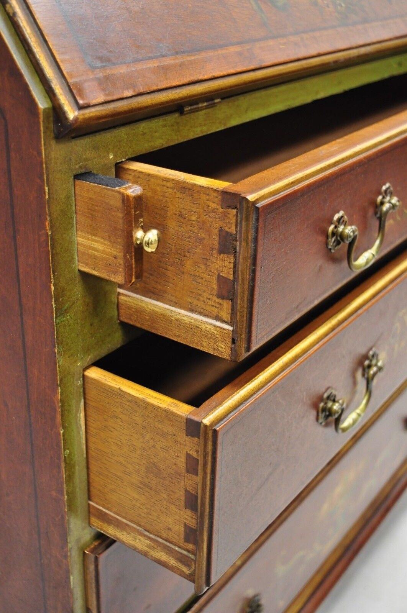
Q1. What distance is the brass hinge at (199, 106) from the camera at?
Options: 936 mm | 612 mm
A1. 936 mm

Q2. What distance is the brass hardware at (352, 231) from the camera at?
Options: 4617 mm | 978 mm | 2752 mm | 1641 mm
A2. 978 mm

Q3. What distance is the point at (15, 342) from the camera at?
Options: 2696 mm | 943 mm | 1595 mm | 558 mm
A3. 943 mm

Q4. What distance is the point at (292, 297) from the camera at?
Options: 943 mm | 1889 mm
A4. 943 mm

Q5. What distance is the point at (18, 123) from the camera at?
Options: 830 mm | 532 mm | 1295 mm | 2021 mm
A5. 830 mm

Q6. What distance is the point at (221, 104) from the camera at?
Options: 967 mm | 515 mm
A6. 967 mm

